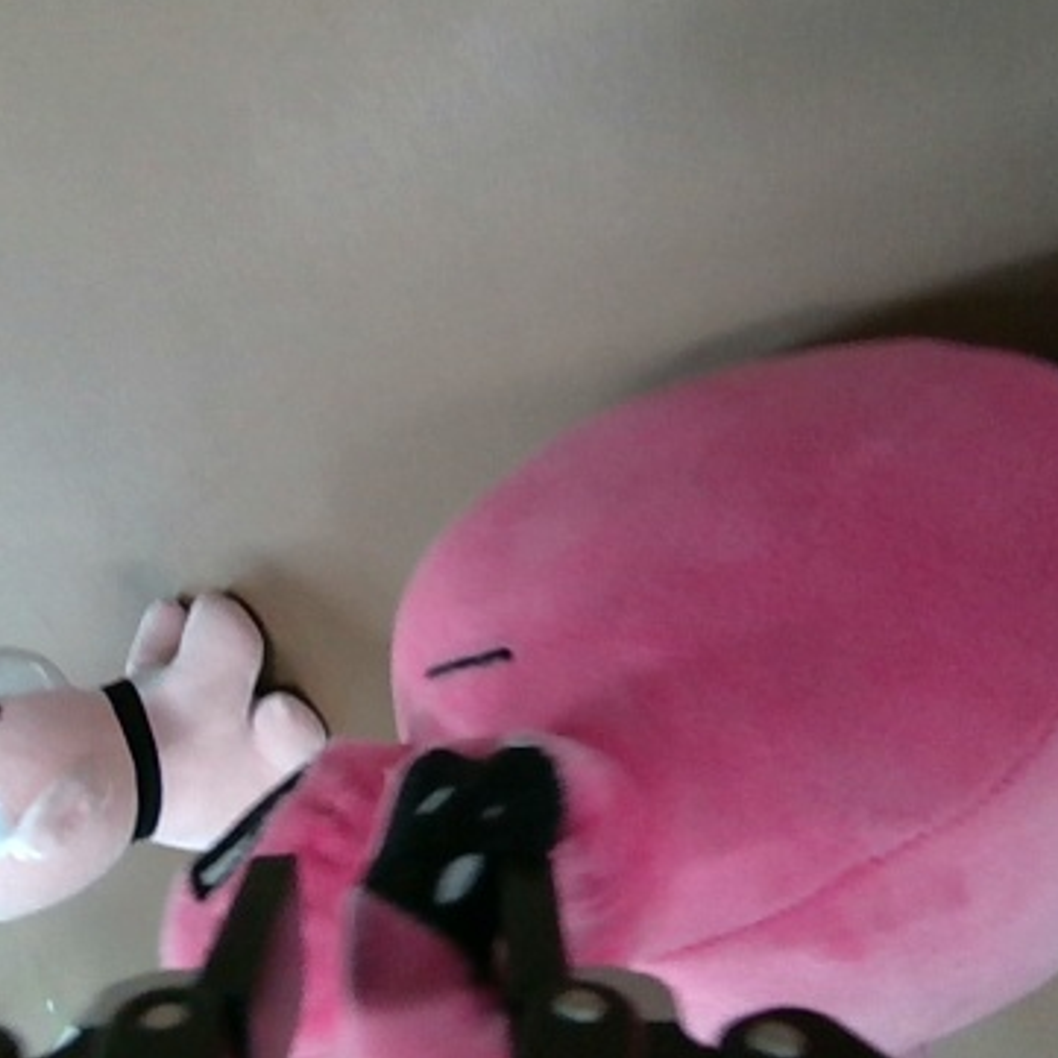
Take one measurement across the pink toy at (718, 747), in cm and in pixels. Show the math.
Real size ~ 12.5 cm
Opposite edges: (456, 529), (1017, 996)
Apparent size = sqrt((1017 - 456)**2 + (996 - 529)**2) = 730 px
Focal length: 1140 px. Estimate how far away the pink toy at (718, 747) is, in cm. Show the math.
Distance from the camera = focal length * real size / apparent size = 1140 * 12.5 / 730 = 19.5 cm
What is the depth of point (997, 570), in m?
0.19
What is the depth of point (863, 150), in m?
0.26
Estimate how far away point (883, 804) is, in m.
0.17
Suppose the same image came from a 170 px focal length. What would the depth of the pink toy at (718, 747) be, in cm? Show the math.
Distance from the camera = focal length * real size / apparent size = 170 * 12.5 / 730 = 2.9 cm
